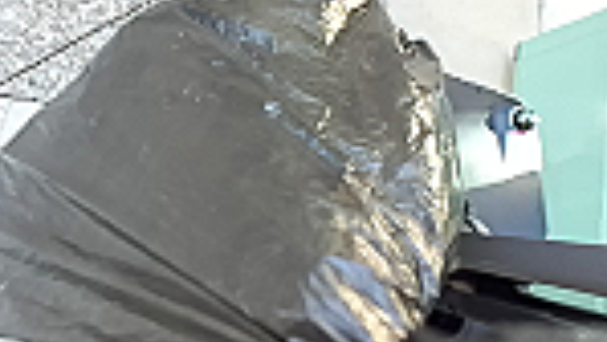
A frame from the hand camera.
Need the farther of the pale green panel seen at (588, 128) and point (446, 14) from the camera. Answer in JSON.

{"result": "point (446, 14)"}

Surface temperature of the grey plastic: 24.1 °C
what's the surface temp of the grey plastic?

The grey plastic's surface temperature is 24.1 °C.

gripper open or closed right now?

Can't tell from this view

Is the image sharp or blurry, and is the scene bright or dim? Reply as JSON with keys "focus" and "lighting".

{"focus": "blurry", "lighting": "bright"}

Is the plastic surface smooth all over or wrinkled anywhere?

It's wrinkled in places, mostly along its right side.

